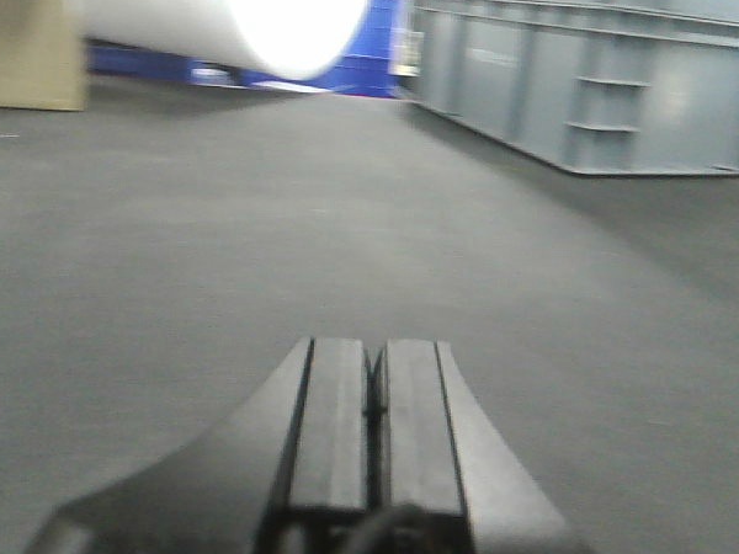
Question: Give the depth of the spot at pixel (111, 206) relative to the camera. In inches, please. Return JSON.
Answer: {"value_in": 22.2}

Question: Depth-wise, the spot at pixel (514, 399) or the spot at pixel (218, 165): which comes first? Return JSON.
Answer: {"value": "spot at pixel (514, 399)"}

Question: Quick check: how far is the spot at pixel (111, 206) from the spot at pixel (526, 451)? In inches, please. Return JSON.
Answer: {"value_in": 17.0}

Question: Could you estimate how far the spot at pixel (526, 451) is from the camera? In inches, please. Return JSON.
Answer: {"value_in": 12.6}

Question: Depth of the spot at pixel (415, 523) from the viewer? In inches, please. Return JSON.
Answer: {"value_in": 2.7}

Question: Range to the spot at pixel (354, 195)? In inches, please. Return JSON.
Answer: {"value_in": 26.9}

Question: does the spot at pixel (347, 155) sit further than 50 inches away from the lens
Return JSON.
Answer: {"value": false}

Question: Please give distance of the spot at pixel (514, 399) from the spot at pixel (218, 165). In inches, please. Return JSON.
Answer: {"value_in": 19.4}

